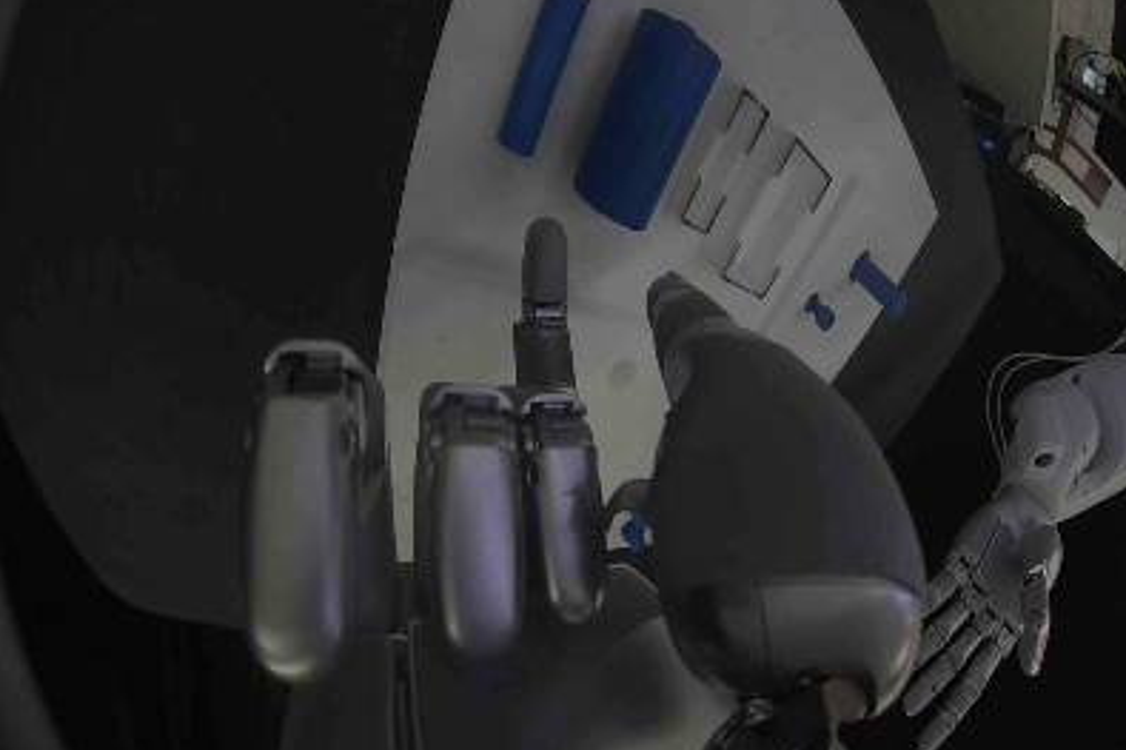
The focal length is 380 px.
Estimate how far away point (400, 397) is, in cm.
16.6
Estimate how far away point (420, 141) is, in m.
0.120
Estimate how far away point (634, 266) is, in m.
0.182
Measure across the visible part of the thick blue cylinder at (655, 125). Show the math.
Real size ≈ 2.9 cm
Edge pixels: (606, 103), (684, 138)
Size in pixels = √((684 - 606)² + (138 - 103)²) = 85 px
